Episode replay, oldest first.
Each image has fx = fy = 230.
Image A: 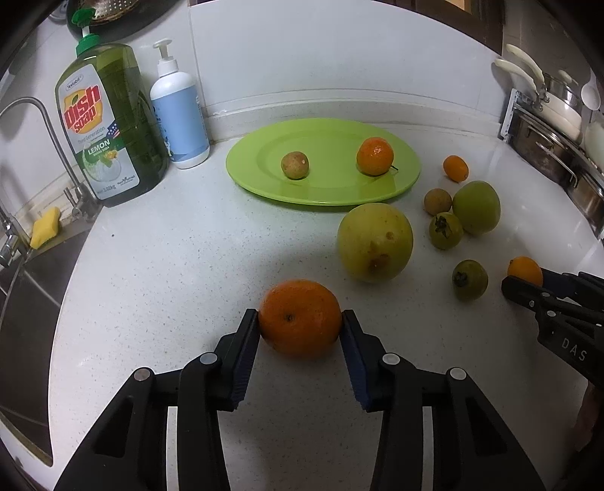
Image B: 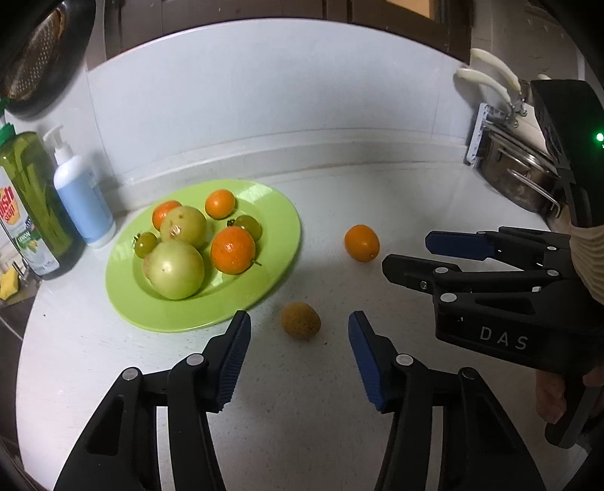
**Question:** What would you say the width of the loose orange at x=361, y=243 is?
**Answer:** 3.1 centimeters

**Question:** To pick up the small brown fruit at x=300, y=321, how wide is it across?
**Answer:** 3.0 centimeters

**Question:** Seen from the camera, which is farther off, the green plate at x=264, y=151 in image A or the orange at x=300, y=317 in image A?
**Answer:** The green plate

